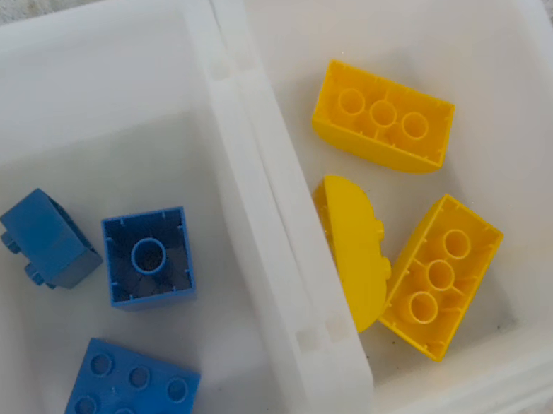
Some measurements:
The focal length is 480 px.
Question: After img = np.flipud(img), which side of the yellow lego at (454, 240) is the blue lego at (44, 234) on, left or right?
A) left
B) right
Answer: A

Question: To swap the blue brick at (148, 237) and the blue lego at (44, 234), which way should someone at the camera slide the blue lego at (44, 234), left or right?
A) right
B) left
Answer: A

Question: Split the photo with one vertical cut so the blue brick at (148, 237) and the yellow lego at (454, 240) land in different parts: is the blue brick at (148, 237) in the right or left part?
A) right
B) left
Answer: B

